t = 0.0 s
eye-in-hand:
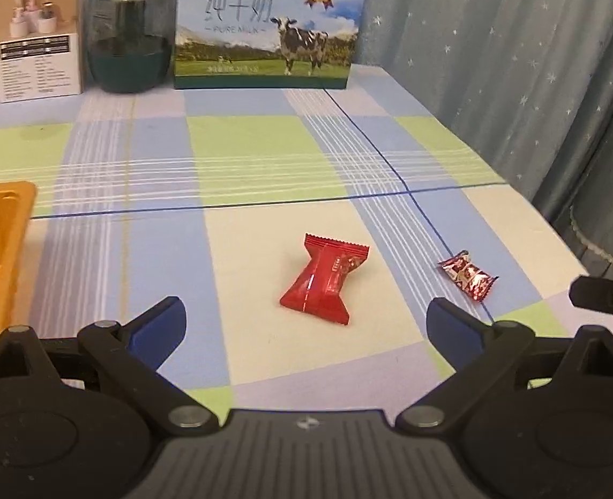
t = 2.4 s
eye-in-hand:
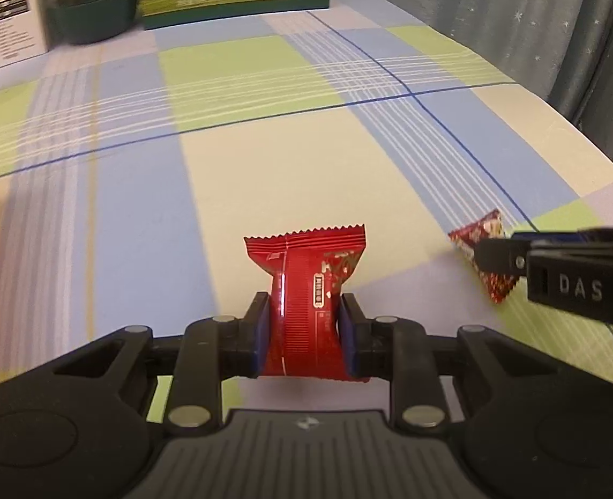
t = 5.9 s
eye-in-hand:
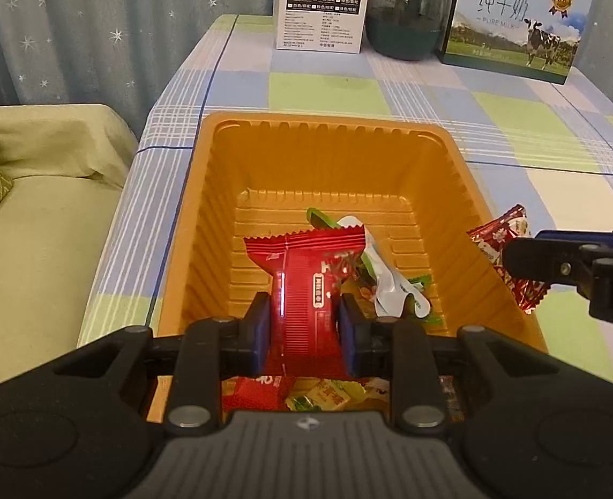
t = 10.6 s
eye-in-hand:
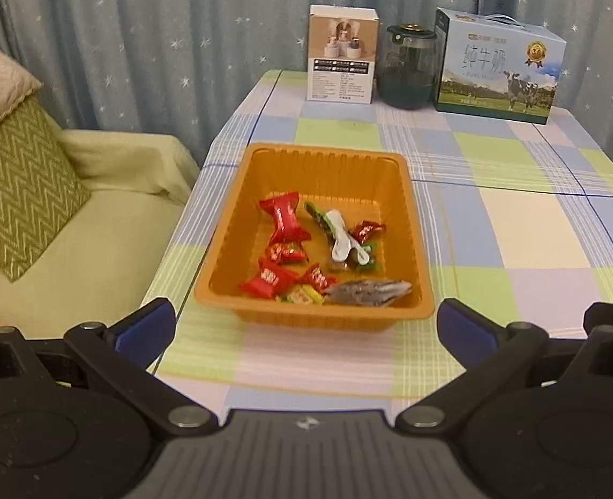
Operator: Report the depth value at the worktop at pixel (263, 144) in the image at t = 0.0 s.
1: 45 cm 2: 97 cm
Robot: 1
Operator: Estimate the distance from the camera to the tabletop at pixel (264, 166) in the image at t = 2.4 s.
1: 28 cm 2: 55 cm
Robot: 1
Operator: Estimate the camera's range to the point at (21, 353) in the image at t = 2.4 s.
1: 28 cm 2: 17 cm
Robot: 2
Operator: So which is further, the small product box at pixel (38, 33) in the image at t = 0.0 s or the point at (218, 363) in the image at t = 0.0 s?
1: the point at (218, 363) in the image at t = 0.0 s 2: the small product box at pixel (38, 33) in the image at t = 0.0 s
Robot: 2
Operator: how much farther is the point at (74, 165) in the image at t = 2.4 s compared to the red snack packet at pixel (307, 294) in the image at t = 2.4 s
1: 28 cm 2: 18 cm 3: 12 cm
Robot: 3
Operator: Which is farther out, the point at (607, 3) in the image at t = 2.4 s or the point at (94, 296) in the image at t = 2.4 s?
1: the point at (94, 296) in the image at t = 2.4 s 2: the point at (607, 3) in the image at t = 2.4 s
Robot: 2
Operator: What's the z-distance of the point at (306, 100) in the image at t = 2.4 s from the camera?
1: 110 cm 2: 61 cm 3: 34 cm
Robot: 3
